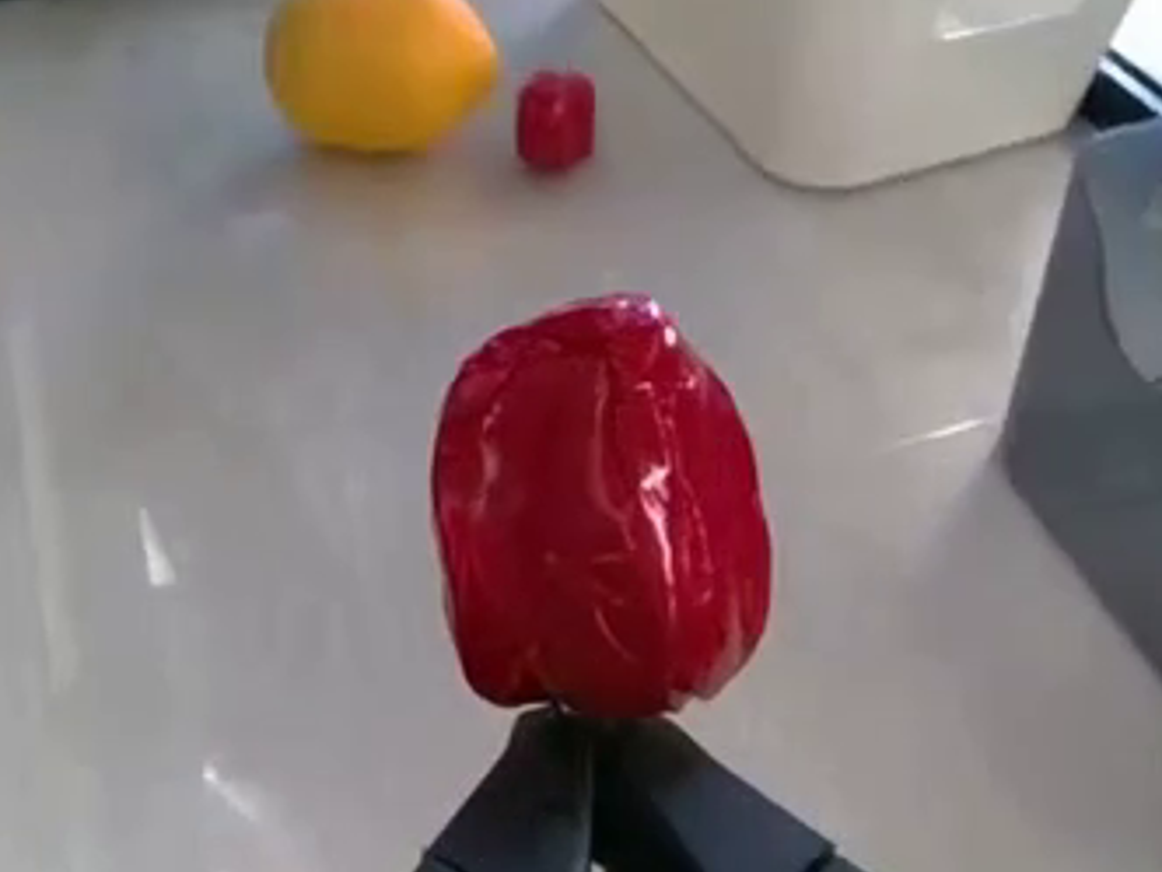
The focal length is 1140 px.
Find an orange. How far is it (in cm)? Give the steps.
Pixel: (383, 57)
Endpoints: (267, 57), (498, 57)
Apparent size = 498 − 267 = 231 px
Actual size ≈ 7.5 cm
Depth = focal length × actual size / apparent size = 1140 × 7.5 / 231 = 37.0 cm
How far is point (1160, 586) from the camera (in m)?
0.252
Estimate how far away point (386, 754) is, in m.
0.249
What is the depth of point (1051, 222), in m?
0.367
